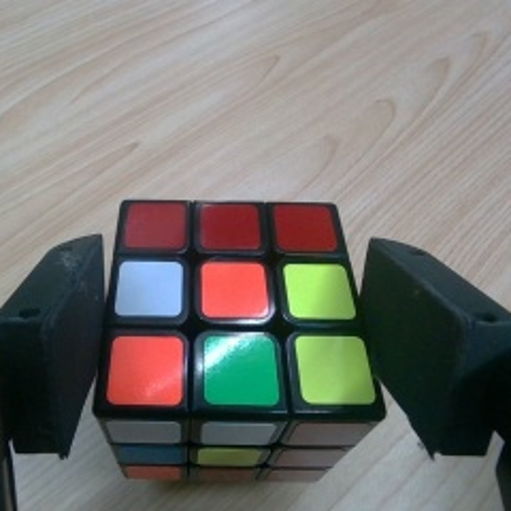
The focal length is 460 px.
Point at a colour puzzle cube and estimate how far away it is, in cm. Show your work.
Location: (239, 397)
Opposite edges: (106, 339), (366, 343)
Size in pixels = √((366 − 106)² + (343 − 339)²) = 260 px
Real size ≈ 5.3 cm
Depth = focal length × real size / size in pixels = 460 × 5.3 / 260 = 9.4 cm
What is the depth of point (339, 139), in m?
0.222
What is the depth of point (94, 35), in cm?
27.0
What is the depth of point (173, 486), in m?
0.147
